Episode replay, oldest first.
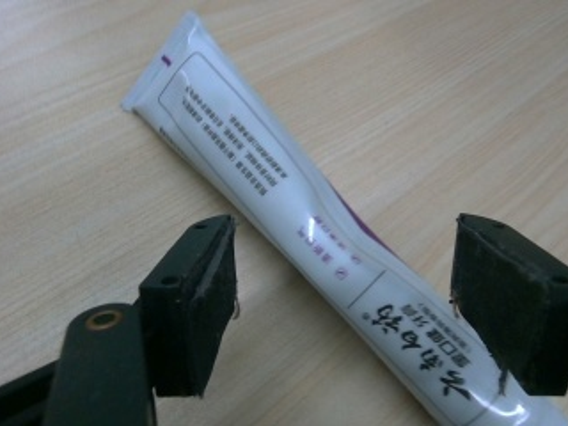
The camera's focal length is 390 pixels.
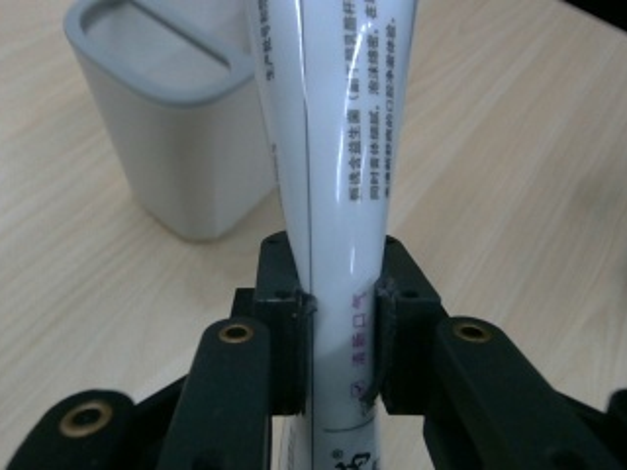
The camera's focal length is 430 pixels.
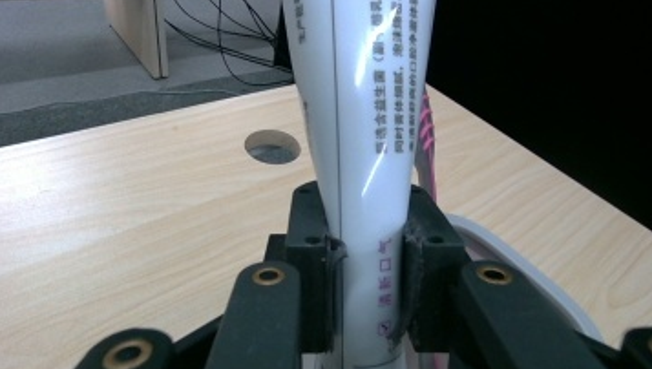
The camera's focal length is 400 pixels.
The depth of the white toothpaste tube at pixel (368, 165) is 80 mm.
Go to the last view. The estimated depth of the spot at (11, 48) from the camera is 1430 mm.
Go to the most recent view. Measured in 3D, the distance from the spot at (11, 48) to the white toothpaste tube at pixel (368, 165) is 1842 mm.
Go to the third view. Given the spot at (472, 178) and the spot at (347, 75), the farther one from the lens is the spot at (472, 178).
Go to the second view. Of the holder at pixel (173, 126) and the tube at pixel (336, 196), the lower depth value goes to the tube.
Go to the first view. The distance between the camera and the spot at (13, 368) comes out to 119 mm.
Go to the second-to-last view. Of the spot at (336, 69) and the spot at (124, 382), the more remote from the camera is the spot at (124, 382).
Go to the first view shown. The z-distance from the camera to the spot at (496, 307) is 78 mm.
